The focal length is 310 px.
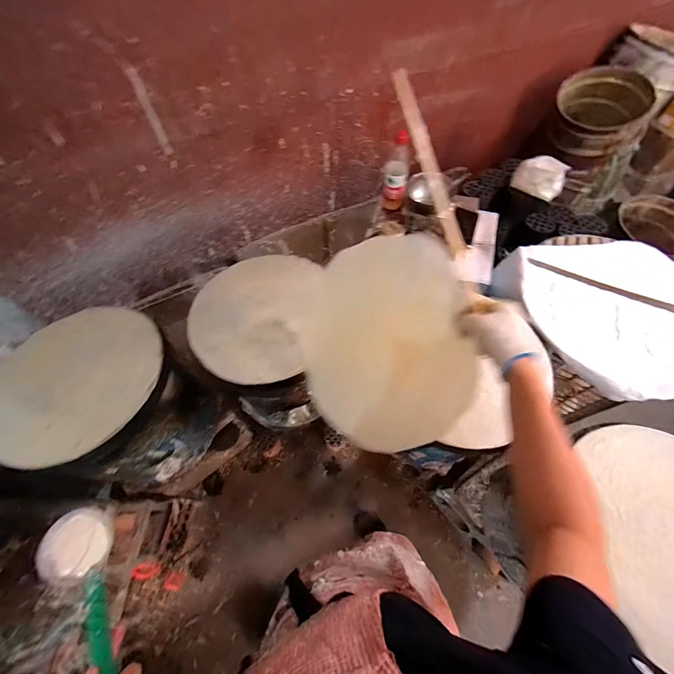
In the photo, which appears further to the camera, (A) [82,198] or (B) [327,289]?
(A) [82,198]

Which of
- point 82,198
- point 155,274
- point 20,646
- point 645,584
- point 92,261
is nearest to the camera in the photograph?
point 645,584

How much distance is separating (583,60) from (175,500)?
2249 millimetres

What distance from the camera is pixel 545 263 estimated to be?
0.851 meters

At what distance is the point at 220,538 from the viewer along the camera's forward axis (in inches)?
46.76

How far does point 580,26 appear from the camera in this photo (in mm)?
1031

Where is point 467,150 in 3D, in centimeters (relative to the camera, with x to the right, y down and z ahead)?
(55.2, -79.2, 130.8)

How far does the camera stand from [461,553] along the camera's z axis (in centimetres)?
113.1

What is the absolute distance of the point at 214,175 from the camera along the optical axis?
89.3 cm

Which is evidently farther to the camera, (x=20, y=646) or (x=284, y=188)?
(x=284, y=188)

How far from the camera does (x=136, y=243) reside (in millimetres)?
975

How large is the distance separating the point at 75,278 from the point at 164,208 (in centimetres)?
36.0

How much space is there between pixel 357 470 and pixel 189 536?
67.9 centimetres

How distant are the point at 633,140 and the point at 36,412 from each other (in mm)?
2246

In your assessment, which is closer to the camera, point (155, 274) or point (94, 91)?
point (94, 91)

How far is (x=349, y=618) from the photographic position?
11.49 inches

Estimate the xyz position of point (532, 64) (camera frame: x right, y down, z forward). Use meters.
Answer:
(0.699, -0.973, 1.101)

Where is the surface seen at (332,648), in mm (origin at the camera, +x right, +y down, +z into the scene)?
(-4, 263, 260)

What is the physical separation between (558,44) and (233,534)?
84.08 inches

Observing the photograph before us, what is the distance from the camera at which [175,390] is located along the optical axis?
74.1 centimetres

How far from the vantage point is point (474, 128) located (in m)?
1.242

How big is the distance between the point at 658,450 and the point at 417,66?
1133 mm

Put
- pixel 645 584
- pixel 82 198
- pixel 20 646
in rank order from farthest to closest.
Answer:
pixel 82 198, pixel 20 646, pixel 645 584
